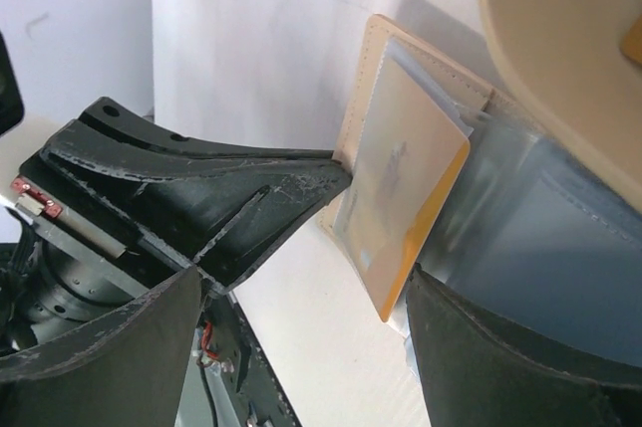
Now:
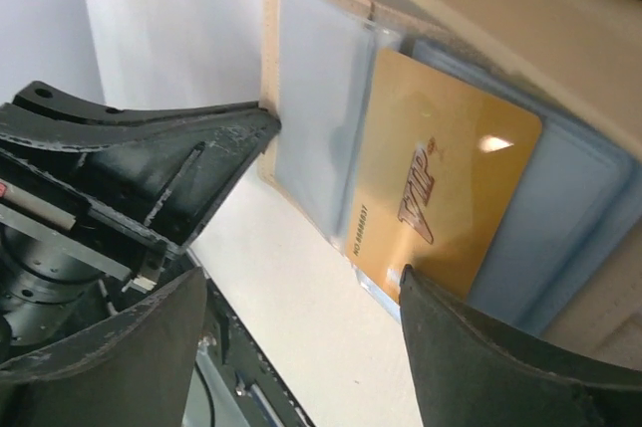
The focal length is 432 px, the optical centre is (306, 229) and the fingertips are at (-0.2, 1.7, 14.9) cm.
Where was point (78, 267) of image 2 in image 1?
[115, 292]
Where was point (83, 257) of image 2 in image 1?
[125, 286]
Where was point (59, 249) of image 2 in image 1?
[102, 274]
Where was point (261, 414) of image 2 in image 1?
out of view
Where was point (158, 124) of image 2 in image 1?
[224, 162]
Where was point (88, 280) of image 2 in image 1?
[120, 304]
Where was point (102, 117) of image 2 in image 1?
[166, 144]
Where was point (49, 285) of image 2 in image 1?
[82, 304]
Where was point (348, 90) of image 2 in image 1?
[426, 162]
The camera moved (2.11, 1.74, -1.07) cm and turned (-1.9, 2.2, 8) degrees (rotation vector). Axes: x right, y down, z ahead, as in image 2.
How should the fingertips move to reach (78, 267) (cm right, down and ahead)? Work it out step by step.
In image 1: (115, 292)
Lens distortion: small
Without the rotation = (115, 292) rotated by (1.9, -2.2, -8) degrees = (106, 306)
Disparity in y = 306 - 267 = 39 px
Pixels from centre = 306 - 229 = 77 px
Depth = (focal length × move down - pixels from centre × move ahead) / disparity = (432 × 1.74 - 77 × (-1.07)) / 39 = (751.68 - (-82.39)) / 39 = 834.07 / 39 = 21.4 cm
Right of the camera = (x - centre x) × depth / focal length = (78 - 306) × 21.4 / 432 = -11.3 cm
Down from the camera = (y - centre y) × depth / focal length = (267 - 229) × 21.4 / 432 = 1.9 cm
From the fingertips = (right, down, depth) - fingertips = (-11.3, 1.9, 21.4) - (-0.2, 1.7, 14.9) = (-11.1, 0.2, 6.5) cm
Would the fingertips close on that exact spot? no
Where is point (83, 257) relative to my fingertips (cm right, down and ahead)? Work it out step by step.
In image 1: (125, 286)
Lens distortion: small
Without the rotation = (125, 286) rotated by (1.9, -2.2, -8) degrees = (115, 298)
Disparity in y = 298 - 257 = 41 px
Pixels from centre = 298 - 229 = 69 px
Depth = (focal length × move down - pixels from centre × move ahead) / disparity = (432 × 1.74 - 69 × (-1.07)) / 41 = (751.68 - (-73.83)) / 41 = 825.51 / 41 = 20.1 cm
Right of the camera = (x - centre x) × depth / focal length = (83 - 306) × 20.1 / 432 = -10.4 cm
Down from the camera = (y - centre y) × depth / focal length = (257 - 229) × 20.1 / 432 = 1.3 cm
From the fingertips = (right, down, depth) - fingertips = (-10.4, 1.3, 20.1) - (-0.2, 1.7, 14.9) = (-10.2, -0.4, 5.2) cm
Would the fingertips close on that exact spot? no
